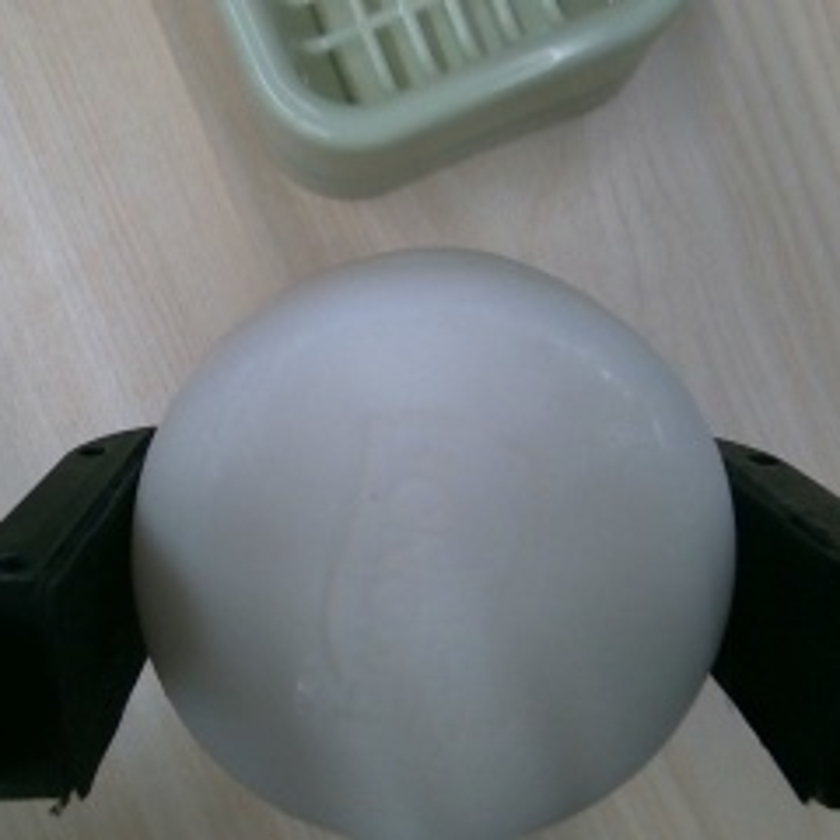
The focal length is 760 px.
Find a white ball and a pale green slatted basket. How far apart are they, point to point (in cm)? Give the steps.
White ball: pixel (435, 554), depth ≈ 7.1 cm
Pale green slatted basket: pixel (397, 82), depth ≈ 14.8 cm
Offset in the image plane ≈ 7.8 cm
Depth offset = 14.8 - 7.1 = 7.7 cm
Total distance = √(offset in the image plane² + depth offset²) = √(7.8² + 7.7²) = 11.0 cm
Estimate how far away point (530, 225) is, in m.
0.167
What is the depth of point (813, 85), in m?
0.165
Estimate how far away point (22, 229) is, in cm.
16.8
